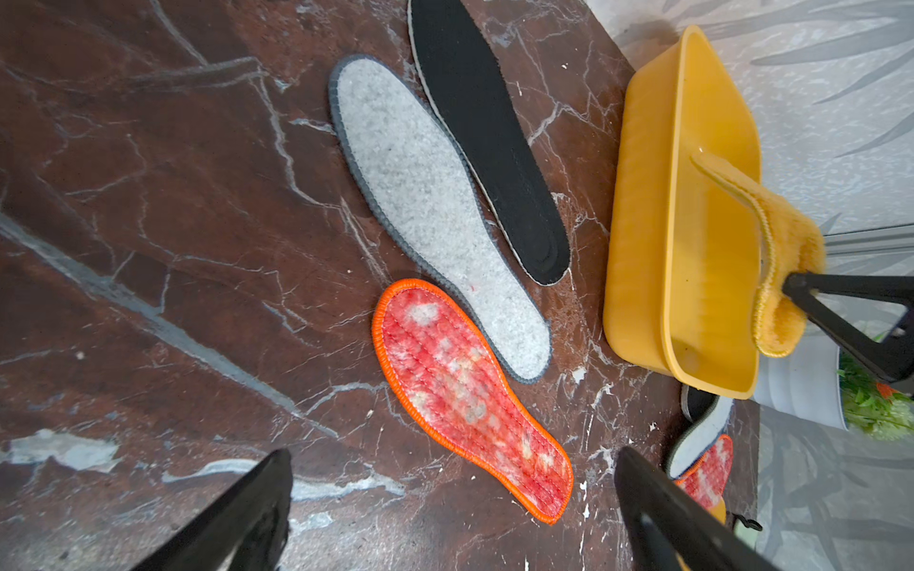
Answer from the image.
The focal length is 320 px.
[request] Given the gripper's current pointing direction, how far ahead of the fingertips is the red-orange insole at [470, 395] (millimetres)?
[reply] 112 mm
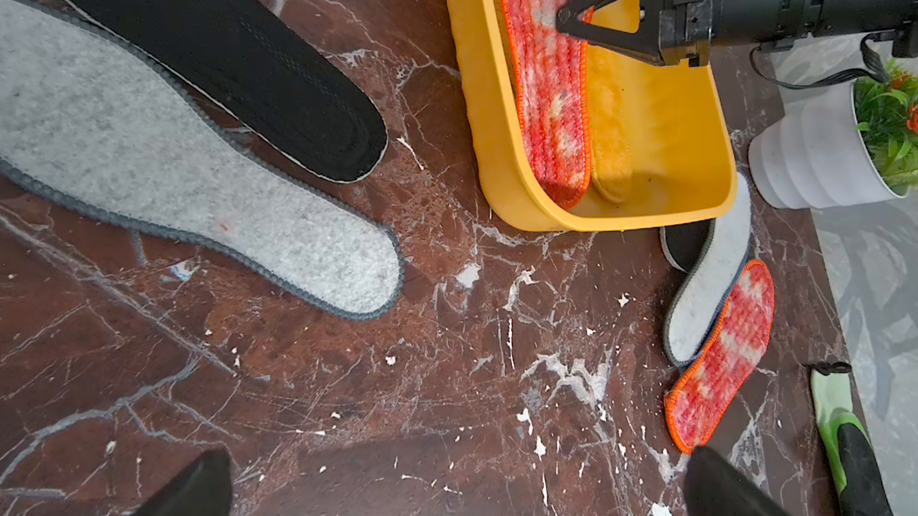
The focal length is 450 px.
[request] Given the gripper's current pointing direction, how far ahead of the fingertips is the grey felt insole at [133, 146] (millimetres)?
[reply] 156 mm
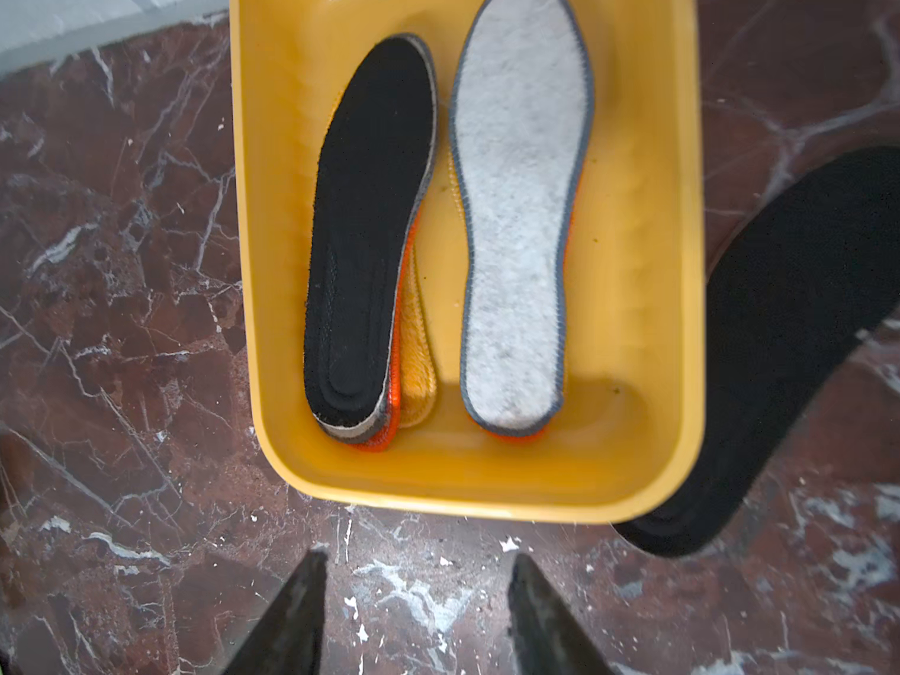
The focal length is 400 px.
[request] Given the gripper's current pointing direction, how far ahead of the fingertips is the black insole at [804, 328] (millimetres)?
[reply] 134 mm
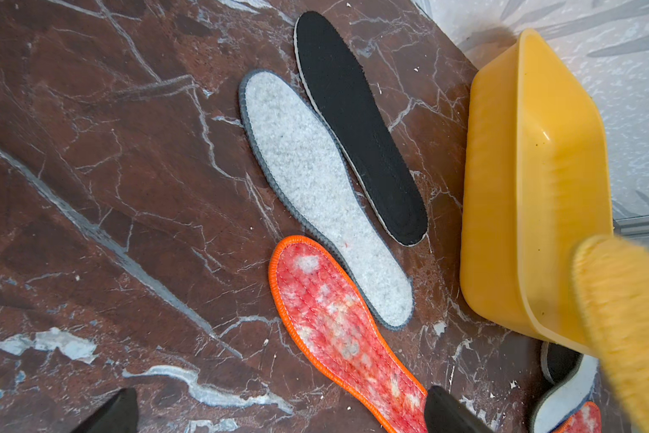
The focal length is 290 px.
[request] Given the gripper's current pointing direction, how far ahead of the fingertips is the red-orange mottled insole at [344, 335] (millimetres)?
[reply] 124 mm
